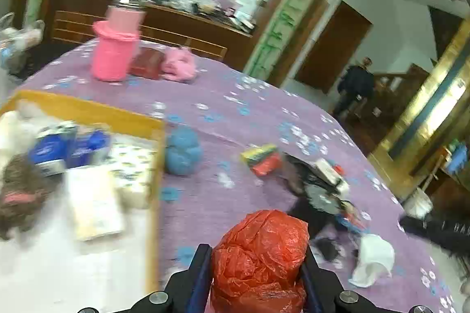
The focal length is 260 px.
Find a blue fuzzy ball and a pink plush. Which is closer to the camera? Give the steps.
Blue fuzzy ball: at (182, 152), depth ≈ 30.4 cm
Pink plush: at (178, 64), depth ≈ 51.9 cm
Compare the depths: 30.4 < 51.9
Answer: blue fuzzy ball
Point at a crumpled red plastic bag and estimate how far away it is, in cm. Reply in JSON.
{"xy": [260, 270], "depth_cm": 10.1}
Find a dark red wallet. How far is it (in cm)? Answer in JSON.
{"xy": [146, 62], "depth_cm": 48.7}
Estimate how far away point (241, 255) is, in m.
0.103
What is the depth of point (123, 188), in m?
0.228
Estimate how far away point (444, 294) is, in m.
0.402
